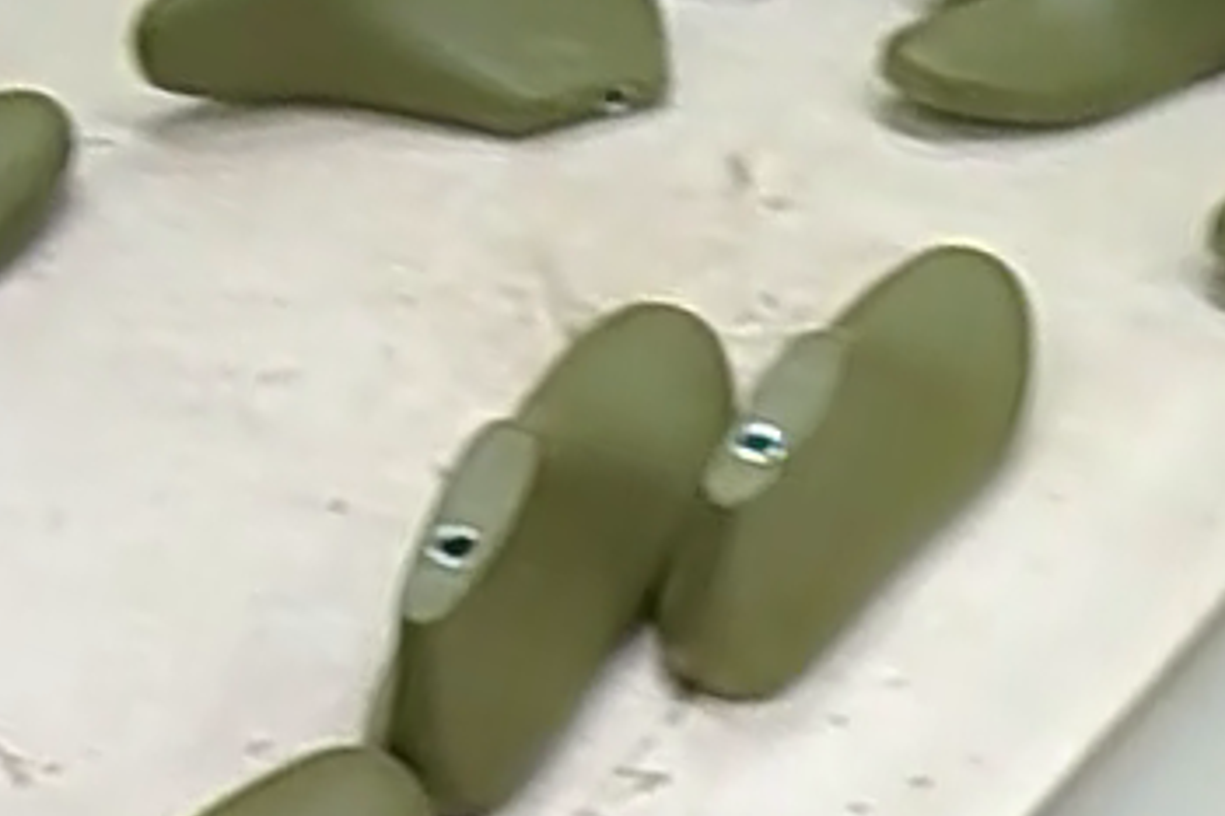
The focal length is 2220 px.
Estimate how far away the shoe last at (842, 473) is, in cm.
78.4
